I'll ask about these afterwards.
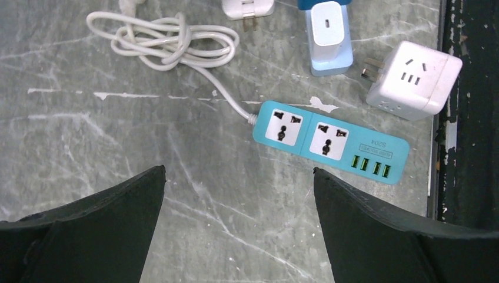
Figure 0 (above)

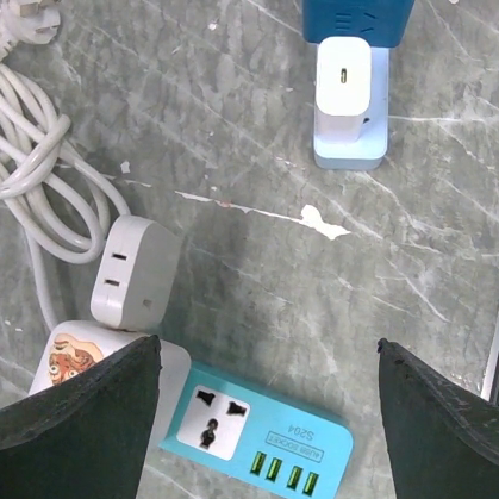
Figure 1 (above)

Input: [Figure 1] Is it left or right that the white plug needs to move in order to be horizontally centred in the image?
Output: Left
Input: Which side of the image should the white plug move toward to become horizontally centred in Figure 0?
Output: Left
